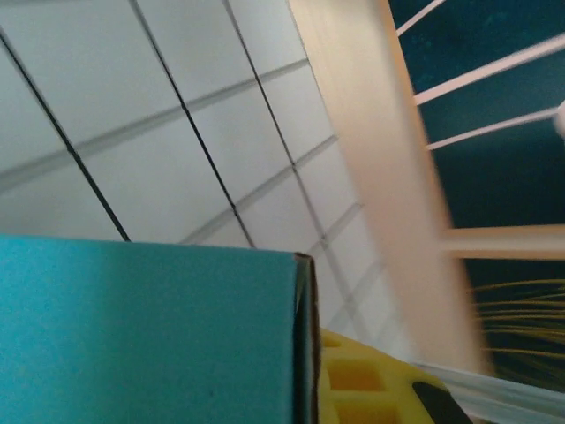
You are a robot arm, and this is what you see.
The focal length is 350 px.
**Question:** Which is at less depth: the spot at x=30, y=58 or the blue card located at x=142, y=336?
**Answer:** The blue card located at x=142, y=336

**Question:** What is the depth value of the spot at x=552, y=287? Report lengths in inches.
**Answer:** Approx. 15.4 in

**Question:** What's the camera's distance to the spot at x=57, y=113? Report lengths in inches.
**Answer:** Approx. 9.0 in

**Question:** Let me know the depth of the spot at x=493, y=405. Report lengths in inches.
**Answer:** Approx. 19.4 in

**Question:** Give the depth of the spot at x=407, y=271 relative to the camera. Report lengths in inches.
**Answer:** Approx. 19.7 in

